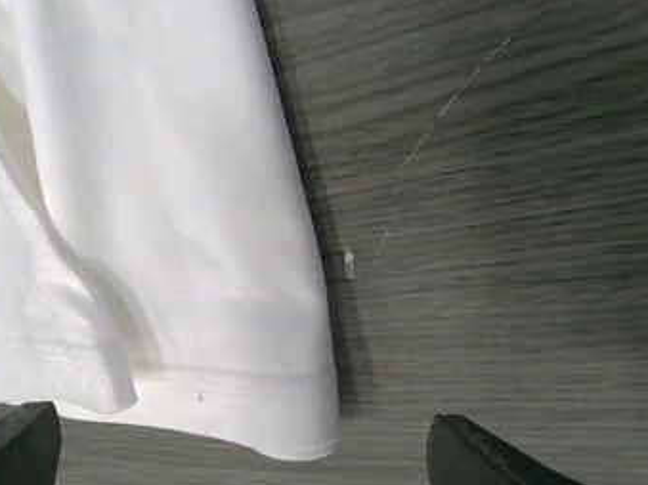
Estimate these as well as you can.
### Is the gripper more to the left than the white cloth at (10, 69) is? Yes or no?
No

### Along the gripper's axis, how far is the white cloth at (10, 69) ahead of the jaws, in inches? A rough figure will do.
Approximately 4 inches.

